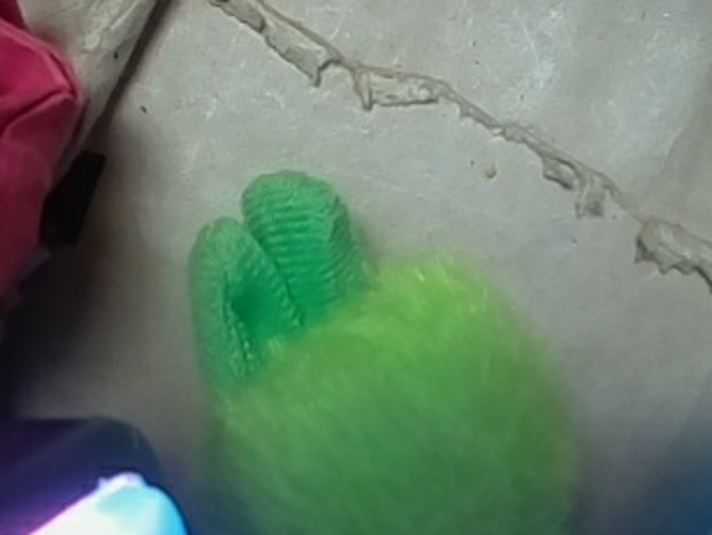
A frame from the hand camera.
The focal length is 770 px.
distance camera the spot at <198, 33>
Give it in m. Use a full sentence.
The spot at <198, 33> is at a depth of 0.109 m.
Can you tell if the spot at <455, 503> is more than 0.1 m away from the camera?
no
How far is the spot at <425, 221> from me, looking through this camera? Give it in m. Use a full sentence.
The camera sees the spot at <425, 221> at a depth of 0.107 m.
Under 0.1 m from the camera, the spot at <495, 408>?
yes
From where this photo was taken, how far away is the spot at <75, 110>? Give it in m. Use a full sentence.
The spot at <75, 110> has a depth from the camera of 0.087 m.
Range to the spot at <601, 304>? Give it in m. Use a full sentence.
The distance from the camera to the spot at <601, 304> is 0.105 m.
